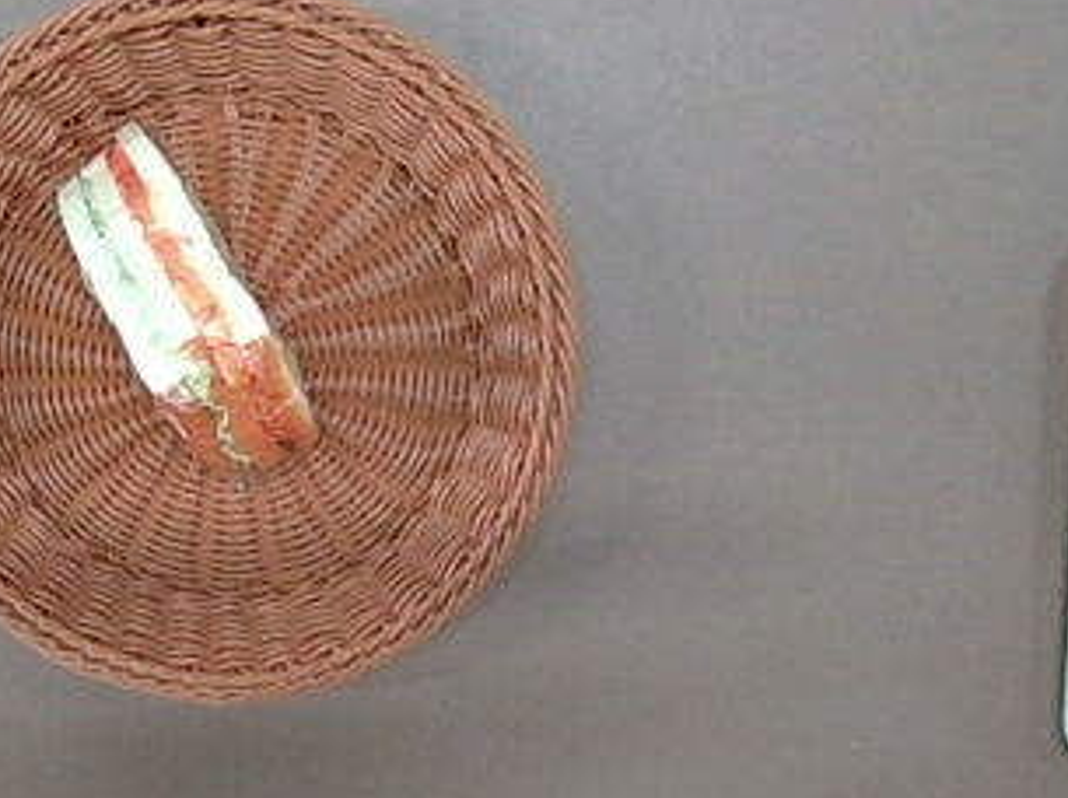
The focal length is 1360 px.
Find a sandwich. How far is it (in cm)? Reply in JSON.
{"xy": [187, 295], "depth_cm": 49.6}
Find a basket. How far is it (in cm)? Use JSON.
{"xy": [411, 488], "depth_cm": 61.2}
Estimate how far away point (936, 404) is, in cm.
61.8
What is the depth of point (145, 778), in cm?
66.0
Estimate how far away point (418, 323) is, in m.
0.597
